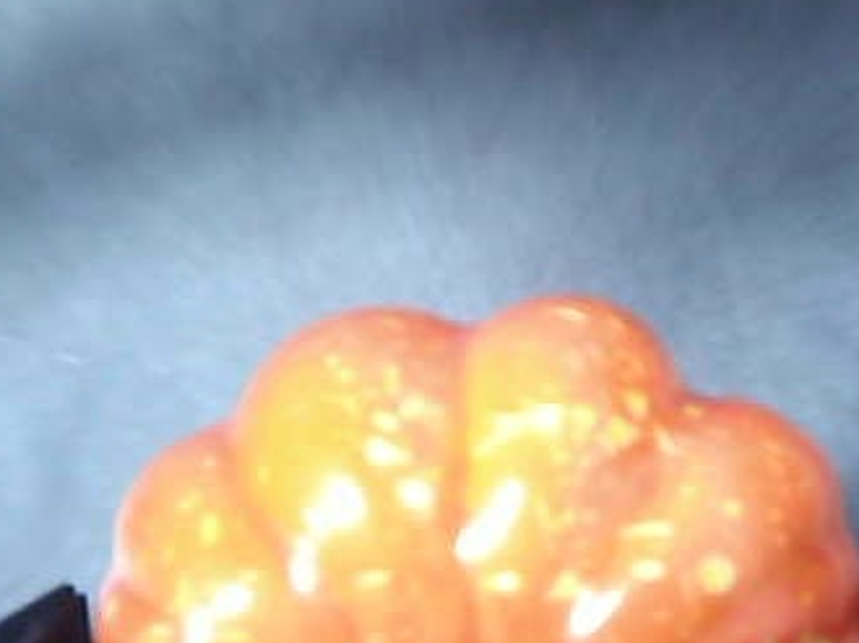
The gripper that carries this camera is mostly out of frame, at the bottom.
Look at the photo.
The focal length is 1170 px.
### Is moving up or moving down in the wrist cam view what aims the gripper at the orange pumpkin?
Should be up.

